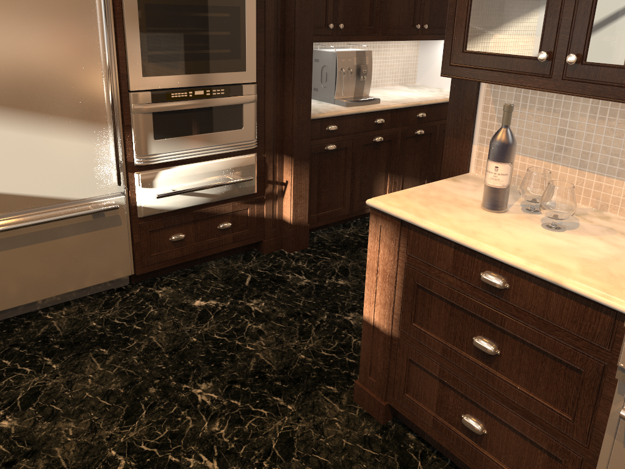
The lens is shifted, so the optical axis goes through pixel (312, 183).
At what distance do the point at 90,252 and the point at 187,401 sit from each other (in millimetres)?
1045

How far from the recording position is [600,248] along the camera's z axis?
163cm

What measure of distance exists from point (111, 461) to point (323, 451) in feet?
2.51

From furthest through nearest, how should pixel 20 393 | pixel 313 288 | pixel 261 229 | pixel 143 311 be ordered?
pixel 261 229 > pixel 313 288 > pixel 143 311 > pixel 20 393

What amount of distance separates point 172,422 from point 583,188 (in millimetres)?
1809

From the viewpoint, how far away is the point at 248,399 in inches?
89.2

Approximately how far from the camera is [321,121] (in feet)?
11.7

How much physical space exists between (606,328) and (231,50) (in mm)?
2341

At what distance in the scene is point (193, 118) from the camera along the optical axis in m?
2.99

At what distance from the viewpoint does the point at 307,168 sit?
3.50m

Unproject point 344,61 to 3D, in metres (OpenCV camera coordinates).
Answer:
(0.23, -0.87, 3.82)

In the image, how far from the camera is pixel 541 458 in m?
1.62

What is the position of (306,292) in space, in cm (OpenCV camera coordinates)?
(-3, 63, 312)

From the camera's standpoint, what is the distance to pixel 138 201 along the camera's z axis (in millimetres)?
2938

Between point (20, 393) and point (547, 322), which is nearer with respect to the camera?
point (547, 322)

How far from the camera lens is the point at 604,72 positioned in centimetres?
157

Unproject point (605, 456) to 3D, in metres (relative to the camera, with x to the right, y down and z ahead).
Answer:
(0.77, 0.72, 1.43)

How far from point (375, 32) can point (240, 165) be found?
61.8 inches

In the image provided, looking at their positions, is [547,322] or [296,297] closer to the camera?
[547,322]

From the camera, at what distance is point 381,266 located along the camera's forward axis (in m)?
2.02

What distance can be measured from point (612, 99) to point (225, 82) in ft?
6.76

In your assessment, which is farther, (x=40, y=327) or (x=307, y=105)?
(x=307, y=105)

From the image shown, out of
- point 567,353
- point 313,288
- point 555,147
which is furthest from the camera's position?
point 313,288
